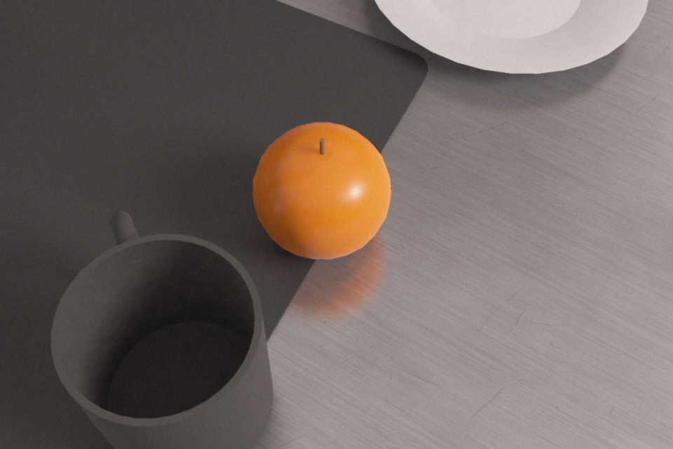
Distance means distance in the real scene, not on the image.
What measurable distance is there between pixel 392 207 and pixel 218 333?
4.92 inches

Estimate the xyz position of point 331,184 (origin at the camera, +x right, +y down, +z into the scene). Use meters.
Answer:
(-0.003, -0.019, 0.373)

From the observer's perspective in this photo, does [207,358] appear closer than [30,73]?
Yes

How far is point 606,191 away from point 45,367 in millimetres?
327

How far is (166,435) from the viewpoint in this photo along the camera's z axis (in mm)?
297

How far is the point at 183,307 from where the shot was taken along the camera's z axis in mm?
384

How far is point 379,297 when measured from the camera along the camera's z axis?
41.5cm

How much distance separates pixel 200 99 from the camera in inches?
19.00

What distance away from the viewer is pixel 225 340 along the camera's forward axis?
0.393 meters

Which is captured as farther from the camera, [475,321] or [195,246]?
[475,321]

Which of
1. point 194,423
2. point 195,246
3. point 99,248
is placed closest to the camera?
point 194,423

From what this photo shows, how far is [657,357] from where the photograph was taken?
400 millimetres

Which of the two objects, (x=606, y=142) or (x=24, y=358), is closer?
(x=24, y=358)

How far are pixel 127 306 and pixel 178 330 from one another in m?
0.042

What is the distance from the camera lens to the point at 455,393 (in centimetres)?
38.7

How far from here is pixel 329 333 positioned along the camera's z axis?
0.403 m

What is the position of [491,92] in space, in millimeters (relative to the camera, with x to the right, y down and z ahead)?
(100, -84, 493)

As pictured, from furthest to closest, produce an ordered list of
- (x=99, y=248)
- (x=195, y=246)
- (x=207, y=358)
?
1. (x=99, y=248)
2. (x=207, y=358)
3. (x=195, y=246)

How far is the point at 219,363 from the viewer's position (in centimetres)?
38.7

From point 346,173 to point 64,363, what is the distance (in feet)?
0.510

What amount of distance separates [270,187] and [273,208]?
11mm

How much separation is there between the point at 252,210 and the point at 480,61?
174mm

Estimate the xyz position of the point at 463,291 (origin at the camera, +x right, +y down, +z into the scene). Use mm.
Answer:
(69, 36, 418)
